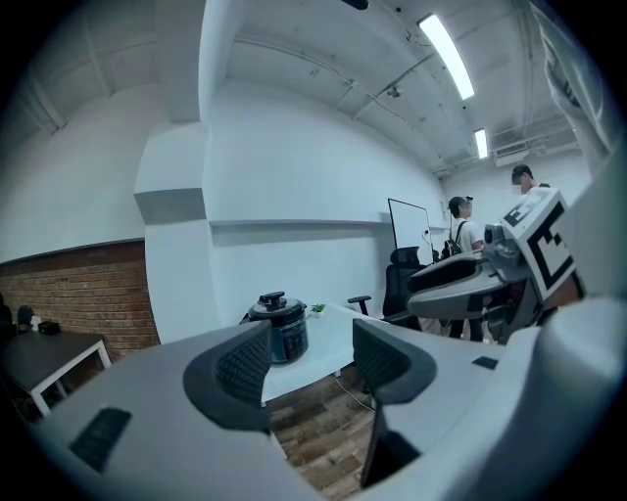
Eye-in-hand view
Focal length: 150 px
* **the surface at column 423, row 308 depth from viewpoint:** 0.124 metres
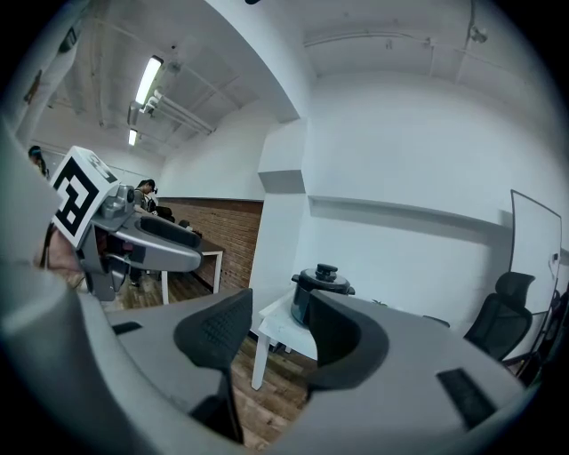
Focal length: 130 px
* **the surface at column 173, row 196 depth from viewpoint:** 2.546 metres
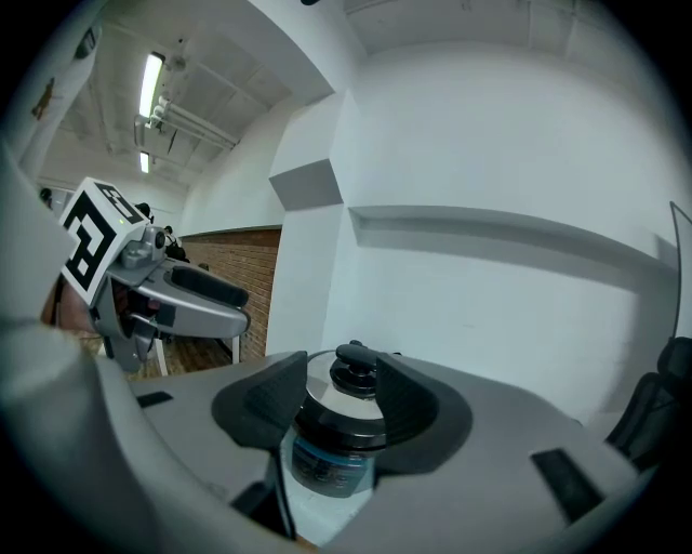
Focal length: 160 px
* **the surface at column 202, row 216 depth from viewpoint:** 1.947 metres
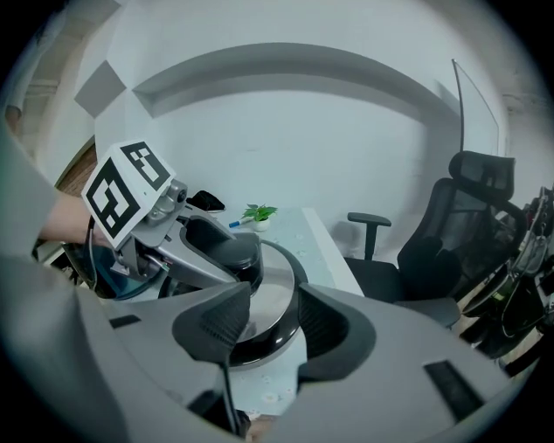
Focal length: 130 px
* **the surface at column 306, row 225 depth from viewpoint:** 0.467 metres
